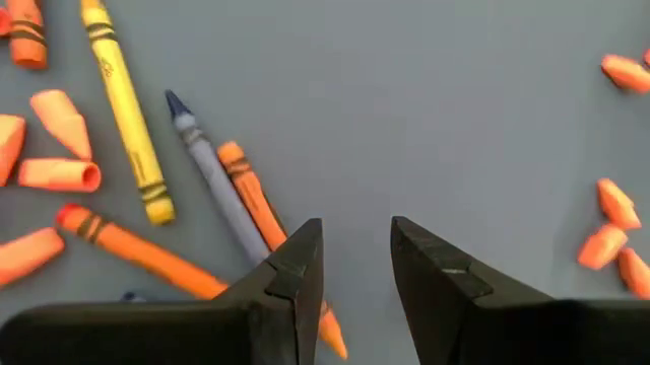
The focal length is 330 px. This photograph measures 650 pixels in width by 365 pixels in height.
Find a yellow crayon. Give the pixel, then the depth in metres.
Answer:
[128,128], 0.114 metres

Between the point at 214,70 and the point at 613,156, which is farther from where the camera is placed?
the point at 613,156

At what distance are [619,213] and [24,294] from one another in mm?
253

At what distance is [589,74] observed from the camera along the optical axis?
181mm

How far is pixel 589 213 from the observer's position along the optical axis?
170 millimetres

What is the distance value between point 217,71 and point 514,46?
0.149 metres

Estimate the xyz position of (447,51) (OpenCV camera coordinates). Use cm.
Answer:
(5.9, -6.3, 15.9)

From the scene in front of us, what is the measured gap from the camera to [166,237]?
0.119 metres

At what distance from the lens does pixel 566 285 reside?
6.35 inches

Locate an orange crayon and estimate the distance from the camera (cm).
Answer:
[254, 198], 12.3 cm

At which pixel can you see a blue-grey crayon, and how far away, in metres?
[211,177], 0.121 metres

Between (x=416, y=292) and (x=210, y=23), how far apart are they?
12.5 cm

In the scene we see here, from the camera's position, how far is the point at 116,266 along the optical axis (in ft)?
0.375

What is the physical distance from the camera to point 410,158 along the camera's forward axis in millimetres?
148

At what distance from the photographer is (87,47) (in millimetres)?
120

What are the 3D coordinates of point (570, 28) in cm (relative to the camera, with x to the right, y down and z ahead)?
(13.6, -8.5, 18.1)

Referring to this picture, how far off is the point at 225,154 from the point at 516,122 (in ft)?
0.461

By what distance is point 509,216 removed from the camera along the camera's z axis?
6.20 inches

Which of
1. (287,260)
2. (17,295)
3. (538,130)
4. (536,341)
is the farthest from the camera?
(538,130)

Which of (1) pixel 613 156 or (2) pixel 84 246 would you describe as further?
(1) pixel 613 156
